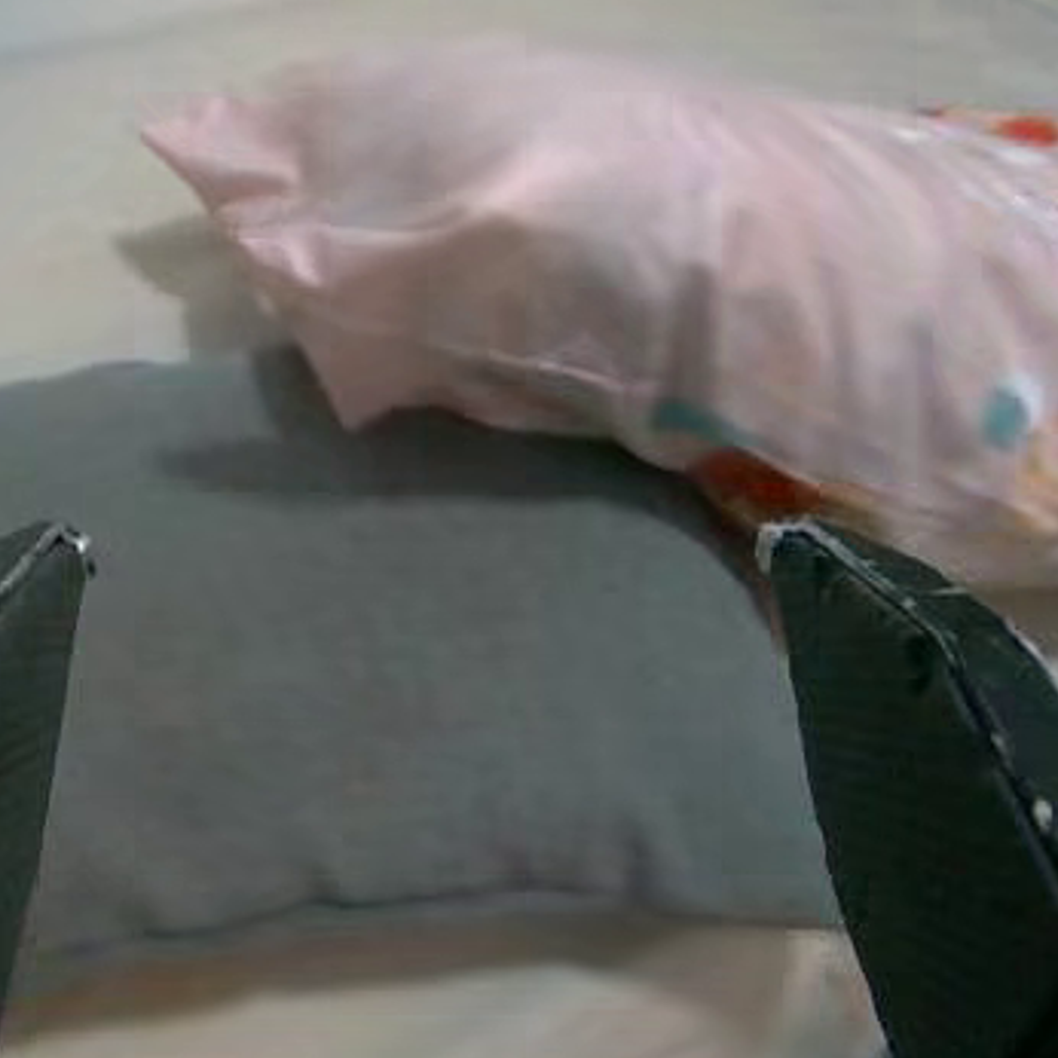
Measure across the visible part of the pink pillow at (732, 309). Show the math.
Physical span ≈ 14.0 cm
Edge pixels: (708, 485), (762, 94)
Span in the image = √((762 − 708)² + (485 − 94)²) = 395 px
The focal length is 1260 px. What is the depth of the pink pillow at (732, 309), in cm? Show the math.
Distance from the camera = focal length × physical span / span in the image = 1260 × 14.0 / 395 = 44.7 cm
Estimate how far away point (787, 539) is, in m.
0.111
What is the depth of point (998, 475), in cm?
45.0
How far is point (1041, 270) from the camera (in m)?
0.468
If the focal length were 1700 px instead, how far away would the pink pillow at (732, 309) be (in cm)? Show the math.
Distance from the camera = focal length × physical span / span in the image = 1700 × 14.0 / 395 = 60.3 cm
